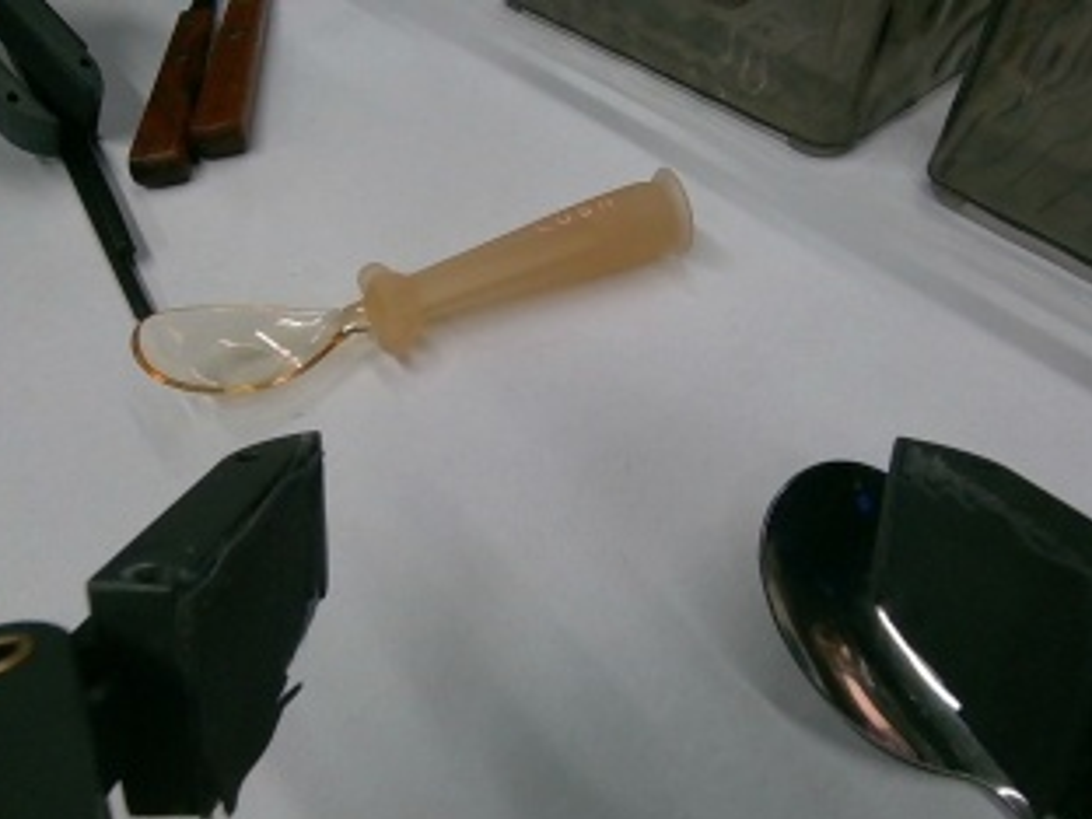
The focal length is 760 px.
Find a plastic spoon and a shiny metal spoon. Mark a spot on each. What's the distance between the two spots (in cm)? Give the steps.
Plastic spoon: at (208, 348), depth ≈ 18.2 cm
Shiny metal spoon: at (873, 677), depth ≈ 10.9 cm
Gap in the image plane ≈ 13.7 cm
Depth gap = 18.2 − 10.9 = 7.3 cm
Distance = √(gap in the image plane² + depth gap²) = √(13.7² + 7.3²) = 15.5 cm
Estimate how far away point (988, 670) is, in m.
0.074
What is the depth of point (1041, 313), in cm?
16.8
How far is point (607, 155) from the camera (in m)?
0.217
